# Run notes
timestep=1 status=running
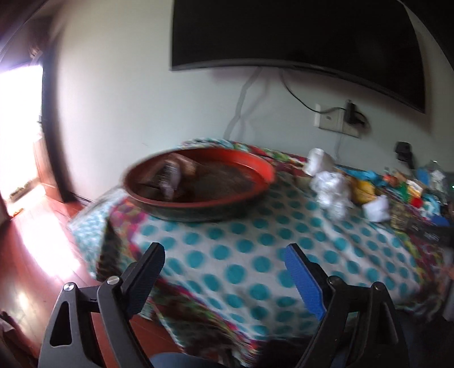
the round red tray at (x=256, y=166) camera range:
43.2 cm
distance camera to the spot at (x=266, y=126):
56.8 cm
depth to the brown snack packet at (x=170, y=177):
30.7 cm
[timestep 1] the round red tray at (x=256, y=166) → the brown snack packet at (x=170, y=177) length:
22.1 cm
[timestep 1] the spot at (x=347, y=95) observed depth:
41.1 cm
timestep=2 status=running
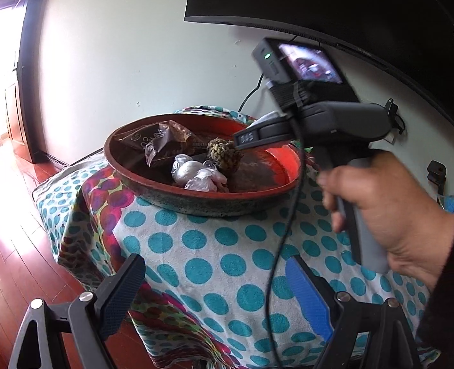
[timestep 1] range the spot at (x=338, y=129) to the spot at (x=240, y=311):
60.6 cm
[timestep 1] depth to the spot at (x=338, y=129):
47.7 cm
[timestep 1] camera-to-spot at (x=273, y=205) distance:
30.0 cm
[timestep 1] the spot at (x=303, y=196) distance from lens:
31.7 cm
